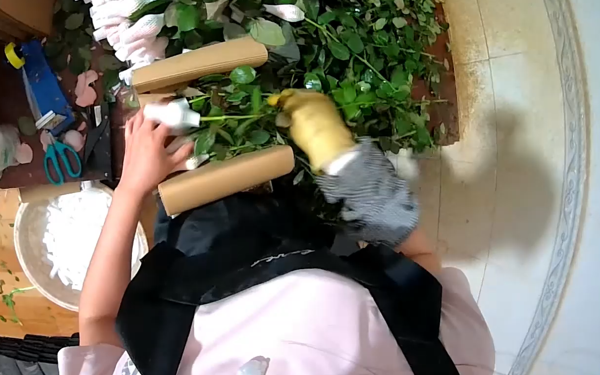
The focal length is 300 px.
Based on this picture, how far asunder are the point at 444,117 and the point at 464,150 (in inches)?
6.10

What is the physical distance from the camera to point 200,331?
22.4cm

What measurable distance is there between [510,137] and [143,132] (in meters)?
1.032

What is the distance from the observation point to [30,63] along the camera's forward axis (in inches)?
14.99

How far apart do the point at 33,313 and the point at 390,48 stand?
80.19 inches

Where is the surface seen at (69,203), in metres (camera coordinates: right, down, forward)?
(-0.926, 0.094, 0.967)

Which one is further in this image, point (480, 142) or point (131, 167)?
point (480, 142)

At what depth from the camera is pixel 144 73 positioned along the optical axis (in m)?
0.376

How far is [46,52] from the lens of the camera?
1.317 feet

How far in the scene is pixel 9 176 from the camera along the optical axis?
1.342 feet

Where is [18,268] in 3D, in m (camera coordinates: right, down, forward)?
(-1.481, 0.509, 1.052)

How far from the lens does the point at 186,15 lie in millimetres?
364

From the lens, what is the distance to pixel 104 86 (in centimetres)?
48.0

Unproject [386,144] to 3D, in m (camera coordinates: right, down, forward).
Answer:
(0.203, -0.096, 0.680)

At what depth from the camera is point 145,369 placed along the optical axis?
177mm

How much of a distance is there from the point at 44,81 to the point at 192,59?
0.337m

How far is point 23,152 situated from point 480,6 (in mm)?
1354

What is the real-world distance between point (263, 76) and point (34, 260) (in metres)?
1.167

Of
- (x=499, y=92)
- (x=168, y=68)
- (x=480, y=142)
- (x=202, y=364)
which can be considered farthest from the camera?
(x=480, y=142)

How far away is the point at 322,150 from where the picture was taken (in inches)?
16.25

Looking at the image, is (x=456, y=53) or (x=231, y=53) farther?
(x=456, y=53)

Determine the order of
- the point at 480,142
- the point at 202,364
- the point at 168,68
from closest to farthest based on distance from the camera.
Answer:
1. the point at 202,364
2. the point at 168,68
3. the point at 480,142

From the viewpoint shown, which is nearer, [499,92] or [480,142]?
[499,92]
